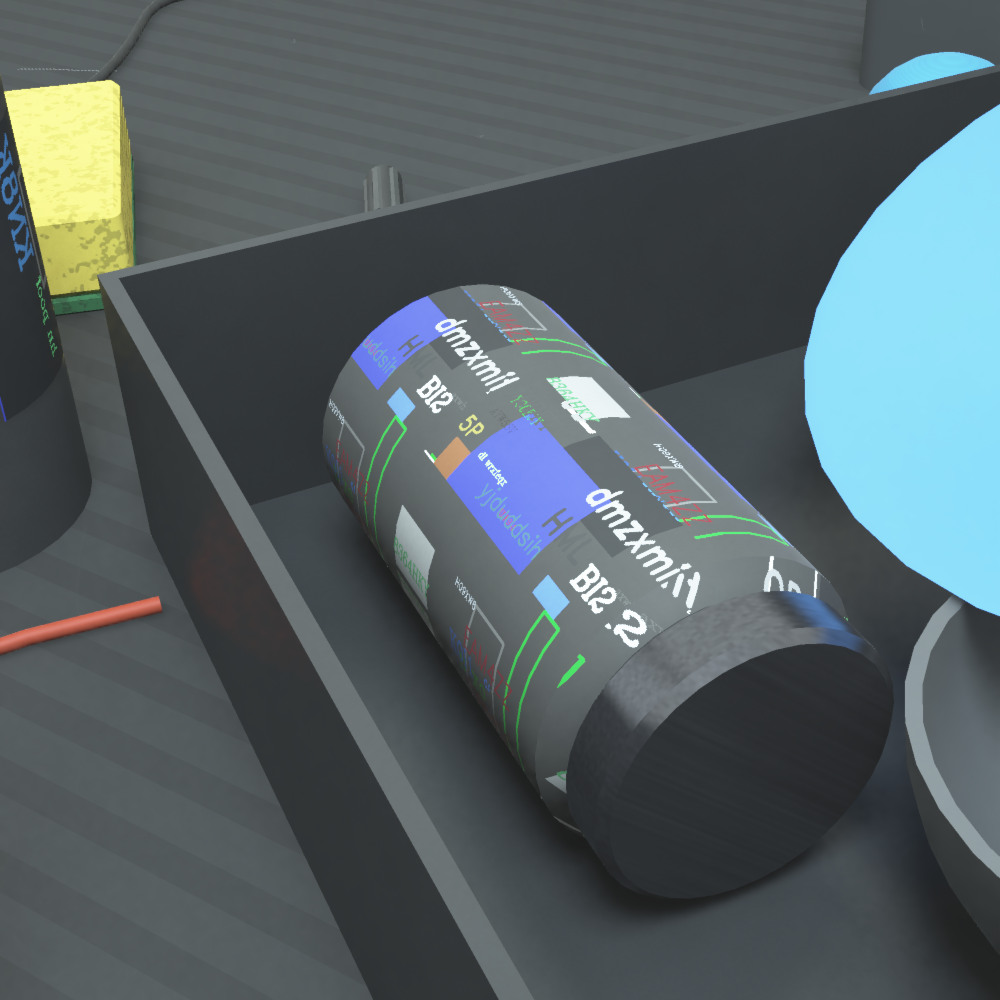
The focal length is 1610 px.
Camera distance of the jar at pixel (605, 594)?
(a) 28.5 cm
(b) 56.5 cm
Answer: (a) 28.5 cm
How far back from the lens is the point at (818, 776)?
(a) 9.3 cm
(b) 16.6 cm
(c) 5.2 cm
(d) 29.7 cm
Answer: (d) 29.7 cm
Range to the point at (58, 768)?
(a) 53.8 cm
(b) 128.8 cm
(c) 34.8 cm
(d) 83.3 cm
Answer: (c) 34.8 cm
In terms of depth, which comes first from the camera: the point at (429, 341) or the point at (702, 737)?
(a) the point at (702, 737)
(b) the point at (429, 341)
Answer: (a) the point at (702, 737)
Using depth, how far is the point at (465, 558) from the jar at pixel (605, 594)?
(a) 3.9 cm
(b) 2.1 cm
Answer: (a) 3.9 cm
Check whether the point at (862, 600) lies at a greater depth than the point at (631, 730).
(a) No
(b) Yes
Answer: (b) Yes
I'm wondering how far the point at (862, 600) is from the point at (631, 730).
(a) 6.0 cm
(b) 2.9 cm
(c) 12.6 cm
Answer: (c) 12.6 cm
